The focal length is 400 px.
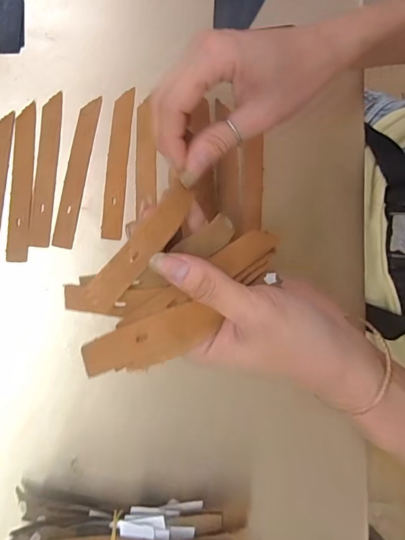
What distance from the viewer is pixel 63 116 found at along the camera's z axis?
29.4 centimetres

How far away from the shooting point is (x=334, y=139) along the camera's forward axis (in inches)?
13.80

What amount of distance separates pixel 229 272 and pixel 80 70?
204 mm

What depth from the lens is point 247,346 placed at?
23.0 cm

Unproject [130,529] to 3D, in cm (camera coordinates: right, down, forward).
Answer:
(-5.3, 15.3, 30.3)

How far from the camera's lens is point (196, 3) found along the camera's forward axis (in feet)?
1.036

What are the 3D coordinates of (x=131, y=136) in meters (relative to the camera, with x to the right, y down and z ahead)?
(-0.059, -0.111, 0.310)

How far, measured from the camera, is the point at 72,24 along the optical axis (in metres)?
0.289

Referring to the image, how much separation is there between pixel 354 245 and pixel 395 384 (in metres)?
0.123

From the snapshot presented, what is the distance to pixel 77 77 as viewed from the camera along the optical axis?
11.58 inches

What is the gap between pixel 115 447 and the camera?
1.072ft

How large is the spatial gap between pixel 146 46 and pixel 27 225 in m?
0.181

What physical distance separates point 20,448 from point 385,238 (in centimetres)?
32.9

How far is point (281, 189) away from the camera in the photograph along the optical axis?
1.136 feet

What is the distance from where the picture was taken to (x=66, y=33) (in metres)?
0.289

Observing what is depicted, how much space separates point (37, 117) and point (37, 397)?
0.698 ft

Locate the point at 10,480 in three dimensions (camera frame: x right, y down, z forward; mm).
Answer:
(-139, 140, 308)
